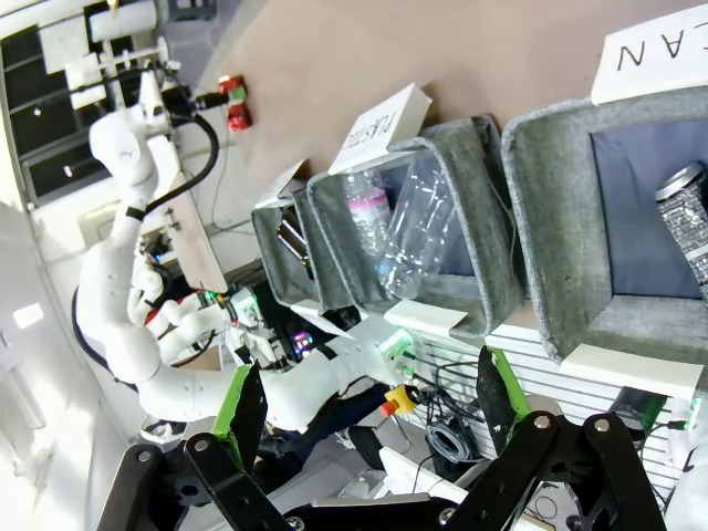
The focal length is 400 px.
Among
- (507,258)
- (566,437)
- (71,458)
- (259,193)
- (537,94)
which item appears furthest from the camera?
(71,458)

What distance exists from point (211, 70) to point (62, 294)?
379.6cm

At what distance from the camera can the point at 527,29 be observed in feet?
1.017

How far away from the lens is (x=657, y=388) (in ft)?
0.791

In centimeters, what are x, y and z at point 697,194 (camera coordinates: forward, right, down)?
(21.6, 25.5, -5.8)

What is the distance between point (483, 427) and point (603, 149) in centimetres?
73.2

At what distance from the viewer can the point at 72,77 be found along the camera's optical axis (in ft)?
12.670

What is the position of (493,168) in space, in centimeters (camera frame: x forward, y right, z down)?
(38.8, 14.4, -10.6)

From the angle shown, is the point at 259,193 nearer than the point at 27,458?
Yes

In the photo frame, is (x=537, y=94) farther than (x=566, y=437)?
Yes

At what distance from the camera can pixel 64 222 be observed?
464.1 centimetres

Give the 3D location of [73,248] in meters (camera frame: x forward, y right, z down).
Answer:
(4.705, -3.909, -0.338)

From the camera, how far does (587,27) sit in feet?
0.857

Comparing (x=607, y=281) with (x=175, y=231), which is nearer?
(x=607, y=281)

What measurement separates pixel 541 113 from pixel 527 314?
279mm

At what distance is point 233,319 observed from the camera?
2.099 meters

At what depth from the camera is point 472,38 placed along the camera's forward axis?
0.363 meters

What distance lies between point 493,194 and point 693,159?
0.668ft

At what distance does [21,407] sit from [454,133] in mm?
3523

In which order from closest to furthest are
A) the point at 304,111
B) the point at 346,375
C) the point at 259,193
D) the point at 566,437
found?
1. the point at 566,437
2. the point at 304,111
3. the point at 346,375
4. the point at 259,193

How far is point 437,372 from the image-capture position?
0.894 meters

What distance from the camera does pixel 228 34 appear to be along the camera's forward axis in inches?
104.05

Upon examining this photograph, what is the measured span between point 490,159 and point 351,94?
0.890ft
